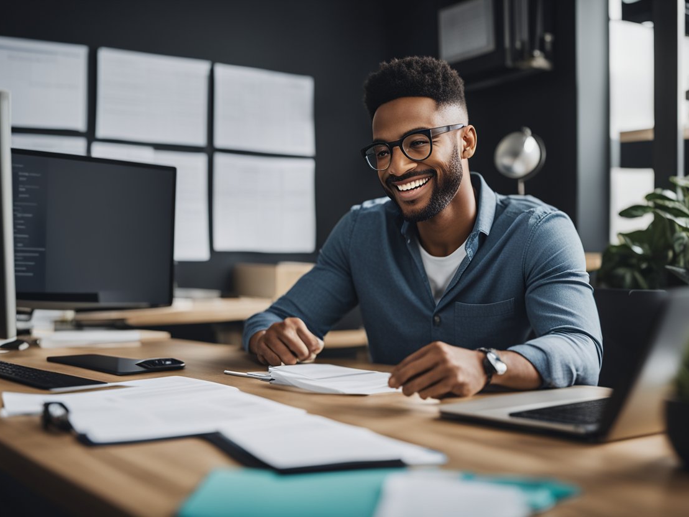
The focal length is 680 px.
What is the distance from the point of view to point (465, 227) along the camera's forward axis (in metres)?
1.60

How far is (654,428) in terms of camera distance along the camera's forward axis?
725 millimetres

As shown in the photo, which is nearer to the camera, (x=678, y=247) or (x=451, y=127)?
(x=451, y=127)

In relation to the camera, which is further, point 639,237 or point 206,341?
point 206,341

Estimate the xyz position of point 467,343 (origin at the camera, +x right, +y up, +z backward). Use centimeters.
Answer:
(26, -18, -145)

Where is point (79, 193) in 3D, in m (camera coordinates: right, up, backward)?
(-0.64, 0.16, -1.63)

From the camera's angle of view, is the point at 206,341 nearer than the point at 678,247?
No

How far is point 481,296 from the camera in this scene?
1.45 metres

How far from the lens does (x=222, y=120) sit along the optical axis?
3.12 m

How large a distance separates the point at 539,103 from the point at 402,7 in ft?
3.60

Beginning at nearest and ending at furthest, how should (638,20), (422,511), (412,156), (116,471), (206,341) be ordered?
(422,511) < (116,471) < (412,156) < (638,20) < (206,341)

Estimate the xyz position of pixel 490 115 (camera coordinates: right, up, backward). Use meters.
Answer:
(0.68, 0.66, -3.14)

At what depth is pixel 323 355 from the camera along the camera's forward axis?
3150 mm

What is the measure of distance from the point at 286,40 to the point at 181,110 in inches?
27.0

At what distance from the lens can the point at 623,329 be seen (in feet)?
4.77

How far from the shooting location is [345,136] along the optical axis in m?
3.50

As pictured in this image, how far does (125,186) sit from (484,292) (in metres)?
0.91

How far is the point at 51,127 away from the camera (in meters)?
2.72

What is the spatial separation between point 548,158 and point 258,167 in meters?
1.32

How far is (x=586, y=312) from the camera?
123cm

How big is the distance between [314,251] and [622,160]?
1.48 metres

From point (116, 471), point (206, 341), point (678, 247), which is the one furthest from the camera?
point (206, 341)

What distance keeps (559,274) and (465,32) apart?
1.98 metres
